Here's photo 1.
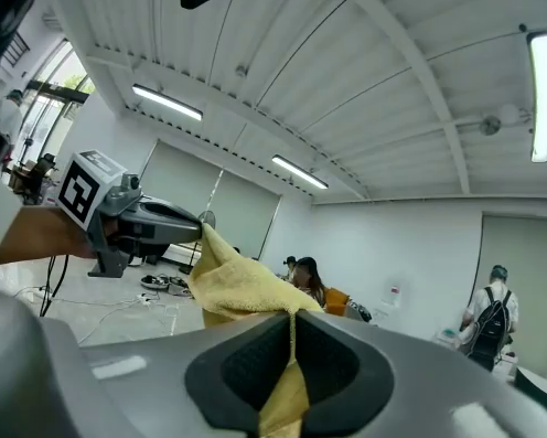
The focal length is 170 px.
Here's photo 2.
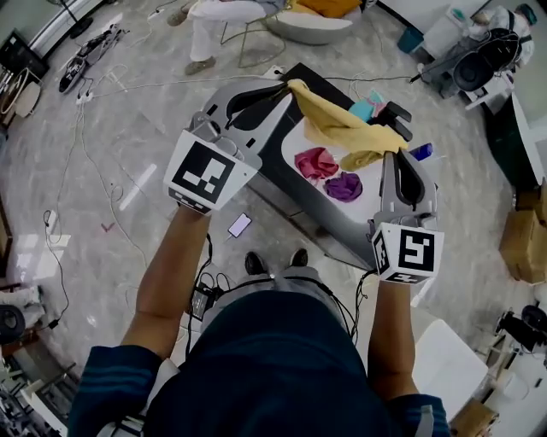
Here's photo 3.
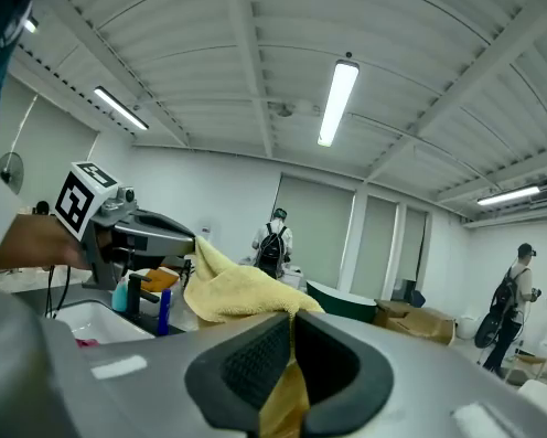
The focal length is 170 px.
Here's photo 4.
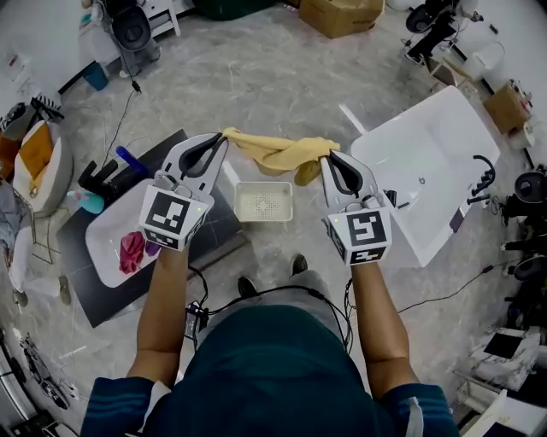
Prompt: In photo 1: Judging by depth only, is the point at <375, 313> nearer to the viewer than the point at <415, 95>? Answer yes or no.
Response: No

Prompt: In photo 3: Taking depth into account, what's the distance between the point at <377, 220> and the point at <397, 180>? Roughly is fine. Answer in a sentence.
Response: distance from the point at <377, 220> to the point at <397, 180> is roughly 1.0 m

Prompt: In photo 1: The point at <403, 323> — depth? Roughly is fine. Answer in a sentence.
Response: Looking through the camera, the point at <403, 323> is about 1.9 m away.

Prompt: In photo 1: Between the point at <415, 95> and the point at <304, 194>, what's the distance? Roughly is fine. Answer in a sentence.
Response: The vector from the point at <415, 95> to the point at <304, 194> has a length of 4.1 m.

